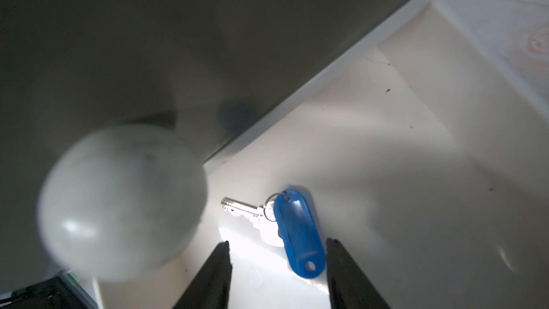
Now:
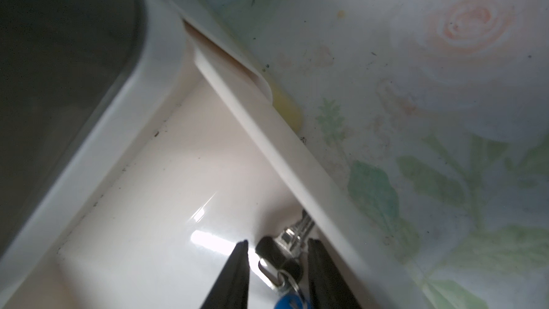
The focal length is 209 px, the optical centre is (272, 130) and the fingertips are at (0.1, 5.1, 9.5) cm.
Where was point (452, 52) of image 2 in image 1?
[534, 65]
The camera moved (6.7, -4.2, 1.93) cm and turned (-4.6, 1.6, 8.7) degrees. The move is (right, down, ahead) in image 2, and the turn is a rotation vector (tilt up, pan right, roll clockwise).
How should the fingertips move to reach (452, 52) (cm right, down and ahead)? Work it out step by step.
Match in image 1: (534, 65)
Lens distortion: small
Corrected for the turn = (534, 65) rotated by (4.6, -1.6, -8.7) degrees = (515, 10)
Disparity in x = 515 - 452 = 63 px
Pixels from centre = 515 - 272 = 243 px
Depth = (focal length * move right - pixels from centre * move ahead) / disparity = (209 * 6.7 - 243 * 1.93) / 63 = (1400.3 - 468.99) / 63 = 931.31 / 63 = 14.8 cm
Right of the camera ≈ 12.8 cm
Down from the camera ≈ -5.2 cm
Offset = (right, down, depth) - fingertips = (12.8, -5.2, 14.8) - (0.1, 5.1, 9.5) = (12.7, -10.3, 5.3) cm
If I closed now, would that point be between the fingertips? no
